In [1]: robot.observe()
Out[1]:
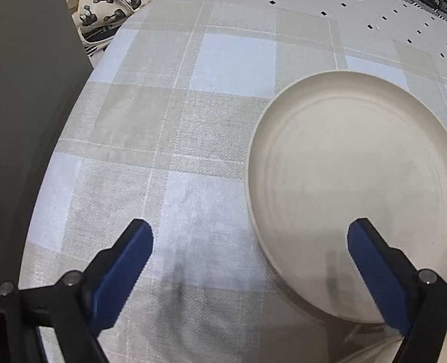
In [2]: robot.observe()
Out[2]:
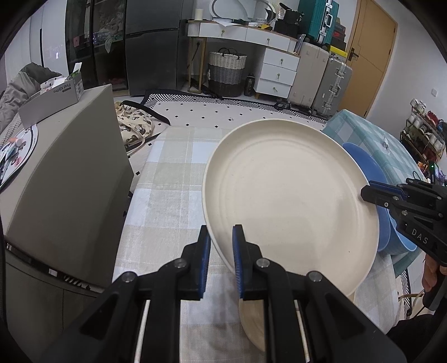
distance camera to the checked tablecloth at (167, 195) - 0.297 meters.
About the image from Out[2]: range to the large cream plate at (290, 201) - 0.162 meters.
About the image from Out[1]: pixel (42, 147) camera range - 0.336 meters.
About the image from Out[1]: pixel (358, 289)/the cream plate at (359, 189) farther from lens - The cream plate at (359, 189).
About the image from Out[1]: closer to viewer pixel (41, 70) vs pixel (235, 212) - Pixel (235, 212).
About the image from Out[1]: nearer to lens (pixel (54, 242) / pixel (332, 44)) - Pixel (54, 242).
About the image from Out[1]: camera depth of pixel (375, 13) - 0.820 meters.
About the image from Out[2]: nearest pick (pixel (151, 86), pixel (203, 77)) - Pixel (151, 86).
